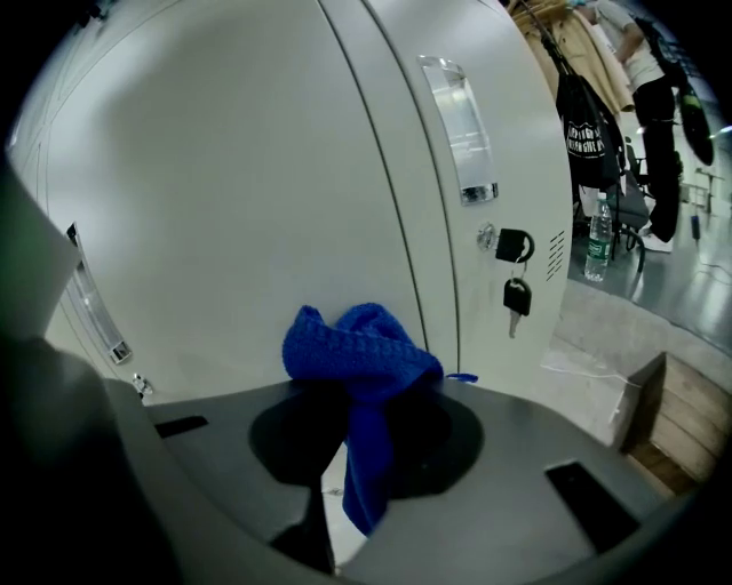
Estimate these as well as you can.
Depth of the key near (516, 271) minus depth of the white locker door near (252, 184)?
(A) 6.3 inches
(B) 2.9 inches

(B) 2.9 inches

Out of point (524, 286) and the bunched blue cloth near (357, 352), which is closer in?
(A) point (524, 286)
(B) the bunched blue cloth near (357, 352)

(B) the bunched blue cloth near (357, 352)

What distance separates point (284, 314) from the camera?
(A) 1.7 inches
(B) 3.4 inches

(B) 3.4 inches

